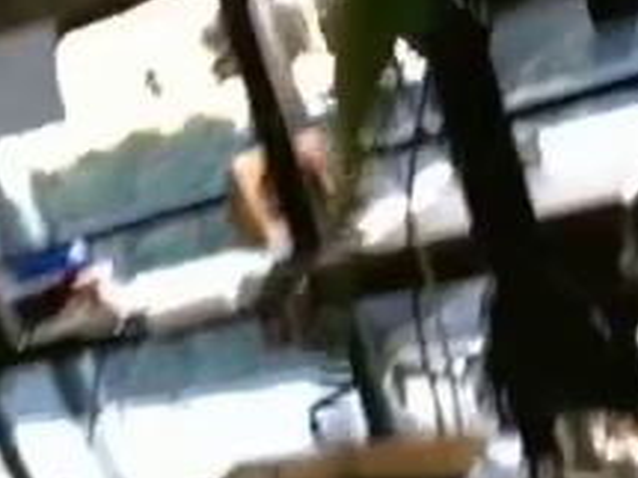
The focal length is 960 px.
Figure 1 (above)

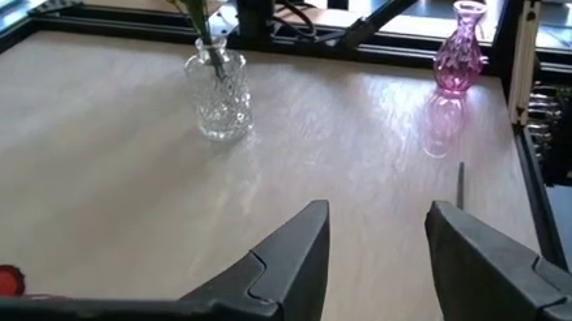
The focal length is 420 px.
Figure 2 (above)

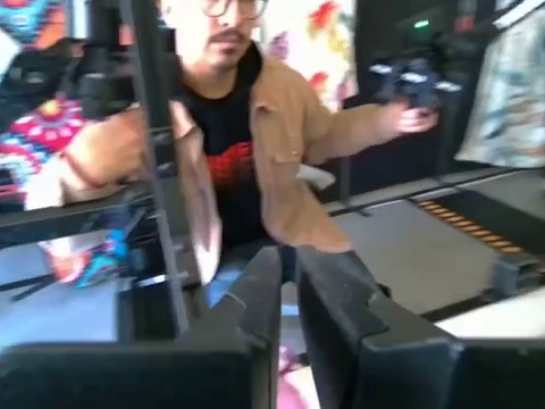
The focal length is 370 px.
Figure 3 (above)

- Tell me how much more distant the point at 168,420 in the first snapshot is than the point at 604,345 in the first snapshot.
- 3.32m.
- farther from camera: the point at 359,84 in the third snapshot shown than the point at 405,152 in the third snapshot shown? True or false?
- False.
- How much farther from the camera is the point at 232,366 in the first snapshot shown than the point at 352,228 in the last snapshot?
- 1.58m.
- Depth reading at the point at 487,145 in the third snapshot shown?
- 2.81m.
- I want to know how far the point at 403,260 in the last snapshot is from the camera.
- 1.95m.
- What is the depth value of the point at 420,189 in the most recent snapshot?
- 2.72m.
